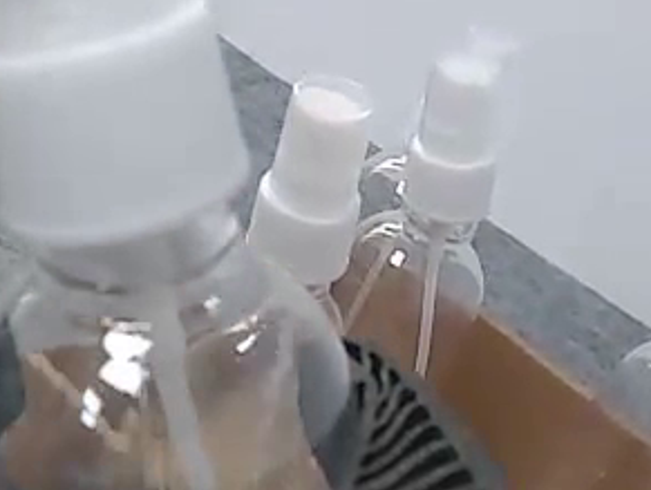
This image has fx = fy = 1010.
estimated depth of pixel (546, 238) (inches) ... 23.8
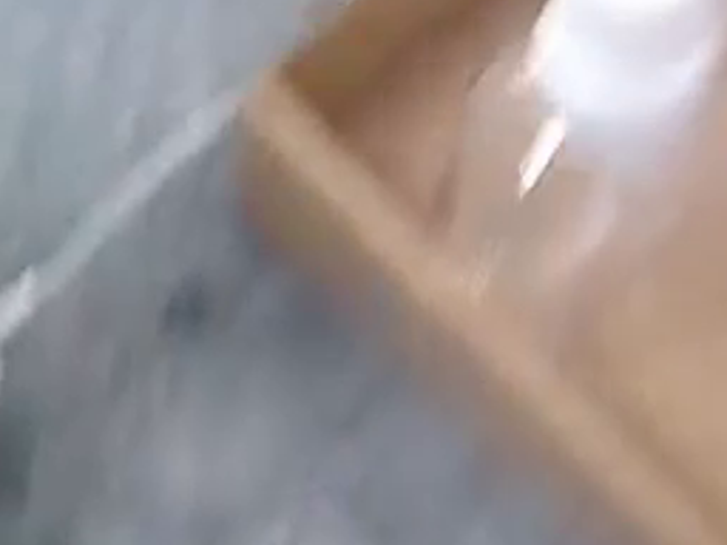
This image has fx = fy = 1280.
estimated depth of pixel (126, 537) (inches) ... 12.7
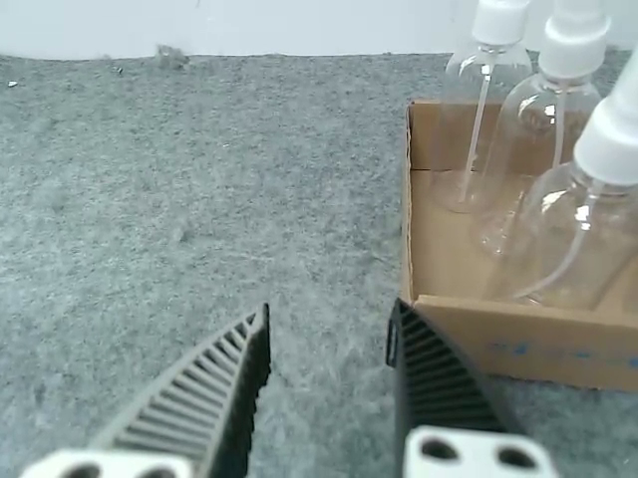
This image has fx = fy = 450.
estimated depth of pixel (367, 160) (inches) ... 14.5
